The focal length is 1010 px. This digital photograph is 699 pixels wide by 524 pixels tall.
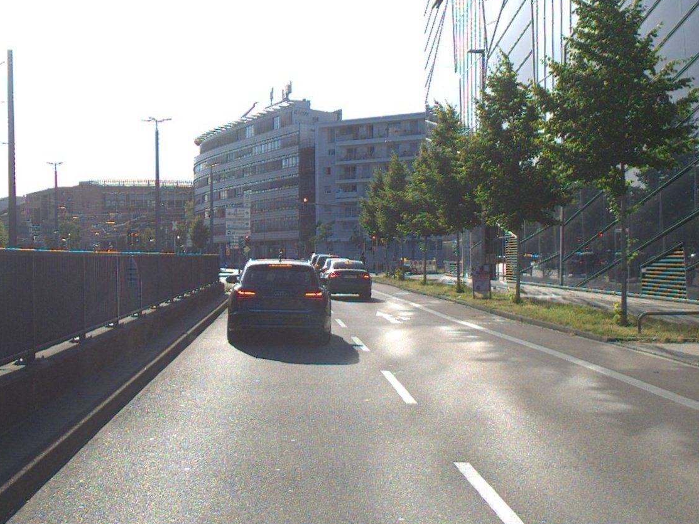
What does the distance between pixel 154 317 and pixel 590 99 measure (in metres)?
10.2

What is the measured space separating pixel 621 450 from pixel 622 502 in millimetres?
1640

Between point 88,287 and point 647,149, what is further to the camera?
point 647,149

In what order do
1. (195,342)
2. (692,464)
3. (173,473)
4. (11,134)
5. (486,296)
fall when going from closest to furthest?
(173,473) < (692,464) < (195,342) < (486,296) < (11,134)

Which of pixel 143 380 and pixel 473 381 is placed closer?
pixel 143 380

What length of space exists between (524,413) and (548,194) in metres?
21.8

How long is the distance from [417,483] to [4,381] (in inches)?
129

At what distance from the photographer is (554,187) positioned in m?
31.6

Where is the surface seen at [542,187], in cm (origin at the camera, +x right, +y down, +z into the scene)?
(575, -212, 3066)

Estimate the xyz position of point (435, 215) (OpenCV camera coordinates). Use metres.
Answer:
(3.59, -1.86, 42.71)

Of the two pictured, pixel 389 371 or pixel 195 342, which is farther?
pixel 195 342

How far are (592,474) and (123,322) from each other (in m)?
7.99

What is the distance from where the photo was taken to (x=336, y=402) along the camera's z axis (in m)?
10.00

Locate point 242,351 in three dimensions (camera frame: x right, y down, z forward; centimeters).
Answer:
(-154, 123, 1453)

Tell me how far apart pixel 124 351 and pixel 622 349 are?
7830mm

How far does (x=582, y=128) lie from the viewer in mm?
22058

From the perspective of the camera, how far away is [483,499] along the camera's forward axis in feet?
20.6

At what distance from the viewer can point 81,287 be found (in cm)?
1159

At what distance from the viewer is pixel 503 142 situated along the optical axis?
3081 centimetres

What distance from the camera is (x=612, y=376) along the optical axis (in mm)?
12552

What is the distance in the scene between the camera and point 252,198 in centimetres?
7837

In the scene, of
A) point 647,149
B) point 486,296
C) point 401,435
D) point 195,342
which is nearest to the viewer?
point 401,435

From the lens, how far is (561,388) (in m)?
11.2
